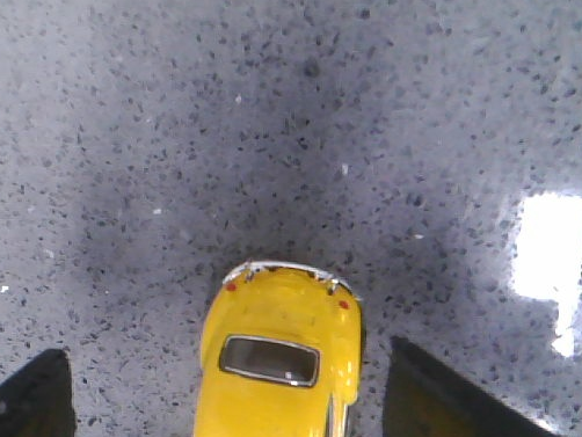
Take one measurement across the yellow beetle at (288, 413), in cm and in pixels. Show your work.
True size ≈ 3.6 cm
Endpoints: (198, 404), (346, 420)
Apparent size = √((346 − 198)² + (420 − 404)²) = 149 px
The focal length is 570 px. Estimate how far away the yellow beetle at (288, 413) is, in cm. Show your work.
Distance from the camera = focal length × true size ÷ apparent size = 570 × 3.6 ÷ 149 = 13.8 cm
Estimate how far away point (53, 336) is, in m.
0.197
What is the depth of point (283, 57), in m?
0.164
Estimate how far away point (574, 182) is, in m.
0.147
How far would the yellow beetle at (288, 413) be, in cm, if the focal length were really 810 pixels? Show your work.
Distance from the camera = focal length × true size ÷ apparent size = 810 × 3.6 ÷ 149 = 19.6 cm
